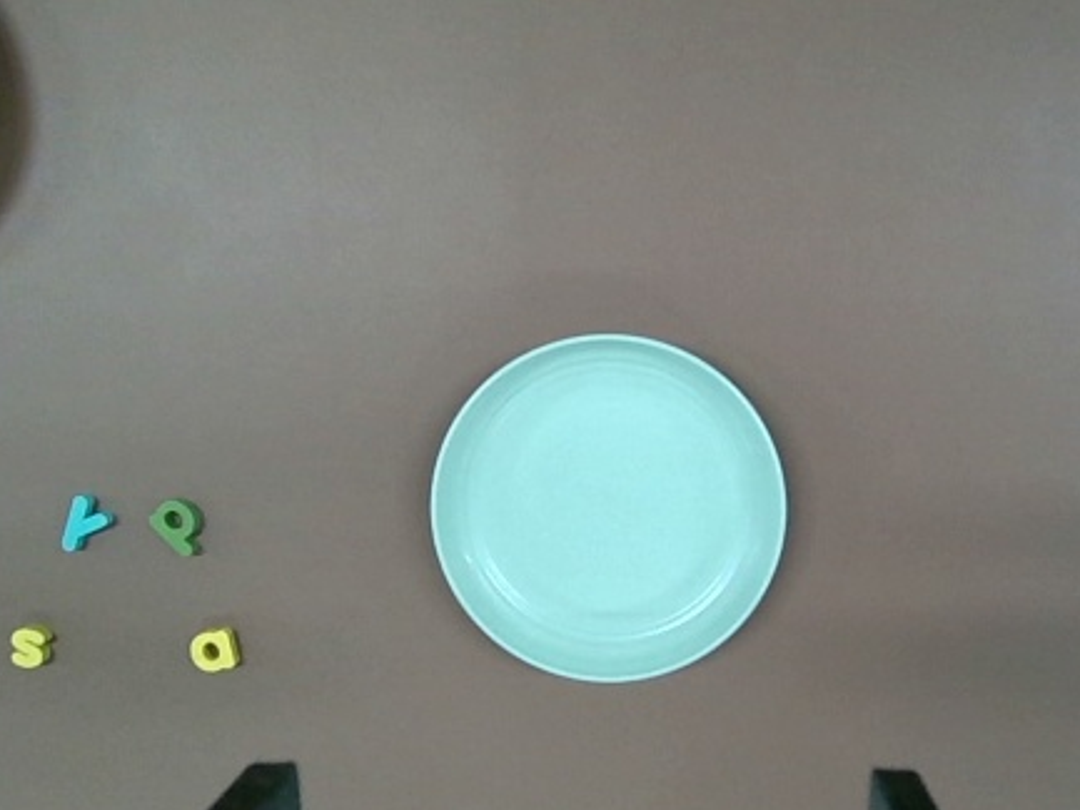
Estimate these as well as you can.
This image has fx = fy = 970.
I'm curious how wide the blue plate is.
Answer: about 19.8cm
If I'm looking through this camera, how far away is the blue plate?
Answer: about 55.8cm
